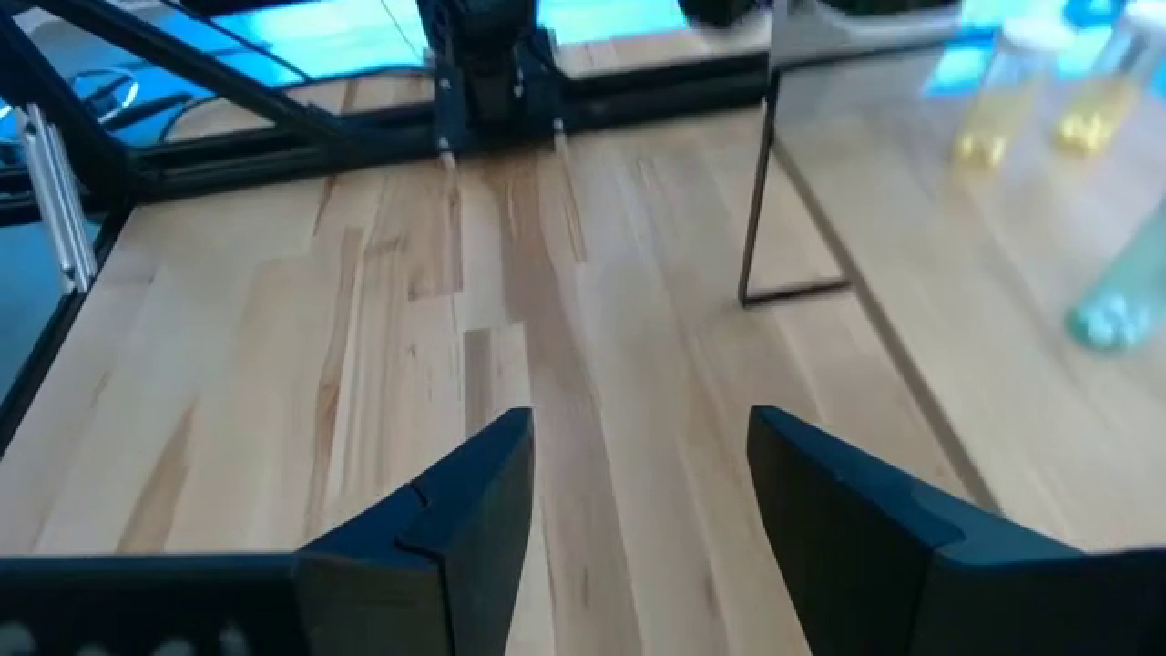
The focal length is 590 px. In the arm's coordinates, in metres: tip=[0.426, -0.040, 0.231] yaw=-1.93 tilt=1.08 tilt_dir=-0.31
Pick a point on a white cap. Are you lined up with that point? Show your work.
White cap: pixel (1033, 35)
Where the gripper would land if lowered vertically: below the picture
Error right in the picture ≈ 0.173 m
Error up in the picture ≈ 0.201 m
Picture right, in the arm's axes = (cos(yaw), sin(yaw)) = (cos(-1.93), sin(-1.93)) = (-0.352, -0.936)
Picture up, in the arm's axes = (-sin(yaw), cos(yaw)) = (0.936, -0.352)
Move = error right × picture right + error up × picture up = 0.173 × (-0.352, -0.936) + 0.201 × (0.936, -0.352) = (0.127, -0.233) m
New position = tip + move = (0.426, -0.040) + (0.127, -0.233) = (0.553, -0.273) m
Distance to move = √(0.127² + (-0.233)²) = 0.265 m
Lined up (within 0.02 m)? 0.265 ≥ 0.02, so no
